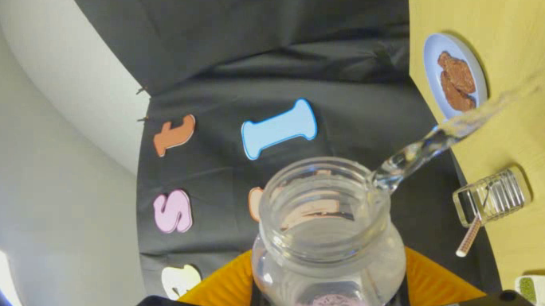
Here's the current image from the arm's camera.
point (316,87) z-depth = 93 cm
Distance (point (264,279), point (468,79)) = 42 cm
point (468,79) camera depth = 31 cm
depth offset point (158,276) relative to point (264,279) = 82 cm
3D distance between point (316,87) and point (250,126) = 30 cm
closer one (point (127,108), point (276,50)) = point (276,50)
